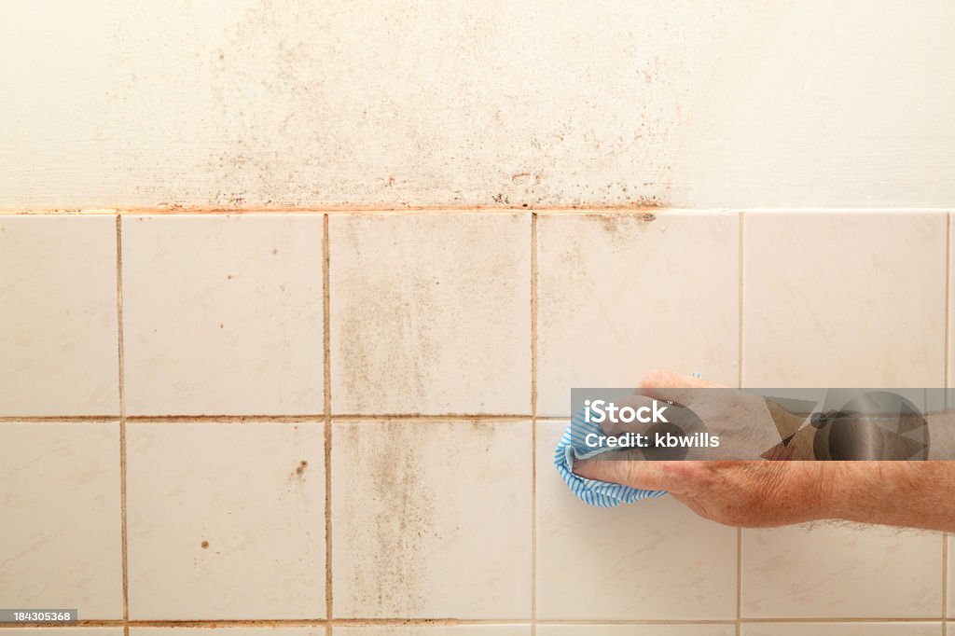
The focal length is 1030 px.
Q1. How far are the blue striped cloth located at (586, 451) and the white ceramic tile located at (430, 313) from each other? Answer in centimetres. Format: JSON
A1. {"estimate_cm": 15.0}

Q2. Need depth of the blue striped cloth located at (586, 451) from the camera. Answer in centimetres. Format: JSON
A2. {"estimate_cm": 72.3}

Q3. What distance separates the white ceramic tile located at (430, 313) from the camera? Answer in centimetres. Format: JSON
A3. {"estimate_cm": 75.1}

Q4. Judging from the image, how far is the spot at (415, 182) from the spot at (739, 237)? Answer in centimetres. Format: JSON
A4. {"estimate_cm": 24.0}

